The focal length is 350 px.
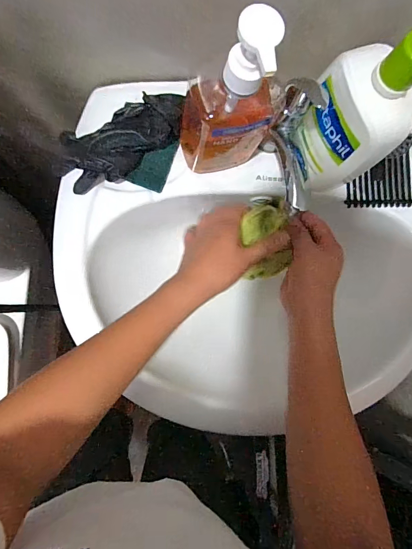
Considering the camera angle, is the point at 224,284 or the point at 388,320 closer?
the point at 224,284

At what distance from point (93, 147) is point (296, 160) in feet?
0.699

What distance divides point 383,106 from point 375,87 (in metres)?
0.016

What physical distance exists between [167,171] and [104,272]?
0.138 metres

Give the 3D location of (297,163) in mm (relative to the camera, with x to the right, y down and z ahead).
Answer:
(92, -110, 351)

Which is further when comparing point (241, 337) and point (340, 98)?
point (241, 337)

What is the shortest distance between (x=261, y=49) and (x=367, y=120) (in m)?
0.123

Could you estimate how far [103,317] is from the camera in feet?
1.297

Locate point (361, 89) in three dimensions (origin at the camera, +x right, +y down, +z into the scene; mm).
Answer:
(130, -154, 294)

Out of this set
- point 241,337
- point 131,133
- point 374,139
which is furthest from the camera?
point 241,337

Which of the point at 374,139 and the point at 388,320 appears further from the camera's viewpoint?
the point at 388,320

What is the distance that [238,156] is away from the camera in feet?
1.256

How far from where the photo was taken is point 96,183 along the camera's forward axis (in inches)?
15.10

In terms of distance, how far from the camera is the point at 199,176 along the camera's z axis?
0.417 meters

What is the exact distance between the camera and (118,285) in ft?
1.370

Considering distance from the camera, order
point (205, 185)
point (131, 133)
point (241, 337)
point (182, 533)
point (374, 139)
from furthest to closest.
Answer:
point (241, 337)
point (205, 185)
point (131, 133)
point (374, 139)
point (182, 533)

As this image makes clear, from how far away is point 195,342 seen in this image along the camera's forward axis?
0.458 m

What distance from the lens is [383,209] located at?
1.515 feet

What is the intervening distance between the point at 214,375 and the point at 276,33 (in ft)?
1.158

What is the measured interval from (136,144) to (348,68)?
216 mm

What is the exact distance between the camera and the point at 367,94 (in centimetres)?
29.3

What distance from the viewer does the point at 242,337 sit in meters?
0.480

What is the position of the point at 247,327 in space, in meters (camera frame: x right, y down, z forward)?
(0.057, 0.073, 0.489)
